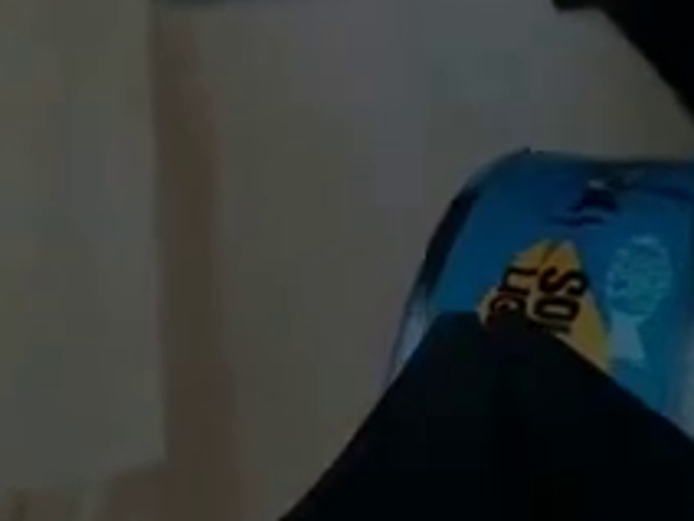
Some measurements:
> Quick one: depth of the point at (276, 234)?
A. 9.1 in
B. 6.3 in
A. 9.1 in
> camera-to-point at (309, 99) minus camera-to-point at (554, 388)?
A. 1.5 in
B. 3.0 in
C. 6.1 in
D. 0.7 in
C. 6.1 in
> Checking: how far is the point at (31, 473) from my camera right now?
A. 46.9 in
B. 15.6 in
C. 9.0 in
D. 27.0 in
C. 9.0 in
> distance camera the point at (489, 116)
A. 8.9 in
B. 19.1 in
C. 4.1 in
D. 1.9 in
A. 8.9 in
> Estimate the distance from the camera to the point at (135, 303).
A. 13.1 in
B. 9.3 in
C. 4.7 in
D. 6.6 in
B. 9.3 in
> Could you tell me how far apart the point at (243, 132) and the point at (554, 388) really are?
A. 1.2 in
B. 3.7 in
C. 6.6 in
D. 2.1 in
C. 6.6 in
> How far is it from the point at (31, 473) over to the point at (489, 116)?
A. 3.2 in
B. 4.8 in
B. 4.8 in
